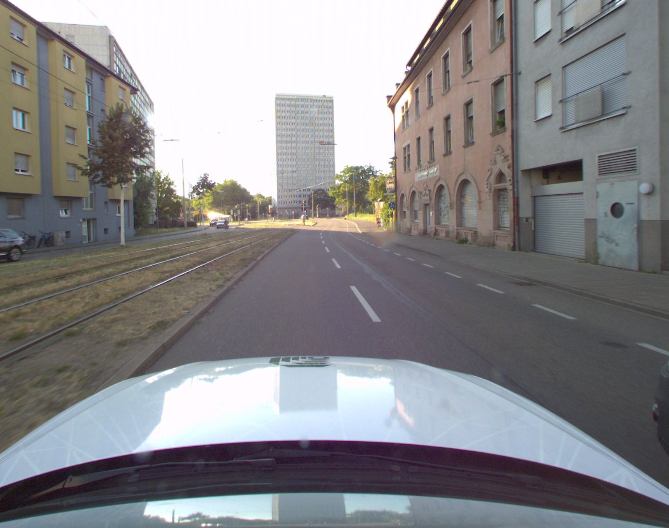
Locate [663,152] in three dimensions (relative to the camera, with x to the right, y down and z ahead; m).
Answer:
(7.57, -2.62, 9.20)

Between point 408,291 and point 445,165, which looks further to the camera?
point 445,165

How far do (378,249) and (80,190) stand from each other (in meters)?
23.7

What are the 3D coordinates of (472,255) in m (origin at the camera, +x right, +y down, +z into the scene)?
(5.22, -0.40, 15.00)

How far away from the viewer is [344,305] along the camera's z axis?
6.81 m

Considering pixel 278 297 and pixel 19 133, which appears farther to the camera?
pixel 19 133

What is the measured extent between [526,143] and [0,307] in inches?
616

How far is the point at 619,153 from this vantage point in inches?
402

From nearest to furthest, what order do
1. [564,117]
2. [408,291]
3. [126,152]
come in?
1. [408,291]
2. [564,117]
3. [126,152]

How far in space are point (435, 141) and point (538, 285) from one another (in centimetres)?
1722

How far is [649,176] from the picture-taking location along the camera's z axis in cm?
949

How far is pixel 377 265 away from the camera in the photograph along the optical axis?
12665mm

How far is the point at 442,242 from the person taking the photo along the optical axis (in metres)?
21.5

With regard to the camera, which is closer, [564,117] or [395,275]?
[395,275]

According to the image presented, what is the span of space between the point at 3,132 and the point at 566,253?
94.6 feet

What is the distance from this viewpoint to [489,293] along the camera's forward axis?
8.11 m

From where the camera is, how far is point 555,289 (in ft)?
28.2

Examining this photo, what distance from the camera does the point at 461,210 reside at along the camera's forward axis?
20864 mm

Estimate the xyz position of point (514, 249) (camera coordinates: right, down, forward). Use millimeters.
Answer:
(6795, -638, 15012)

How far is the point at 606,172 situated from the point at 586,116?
1.75 metres

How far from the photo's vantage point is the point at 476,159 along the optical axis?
17.8 m

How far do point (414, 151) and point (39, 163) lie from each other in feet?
87.6

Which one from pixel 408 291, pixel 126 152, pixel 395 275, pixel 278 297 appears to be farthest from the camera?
pixel 126 152
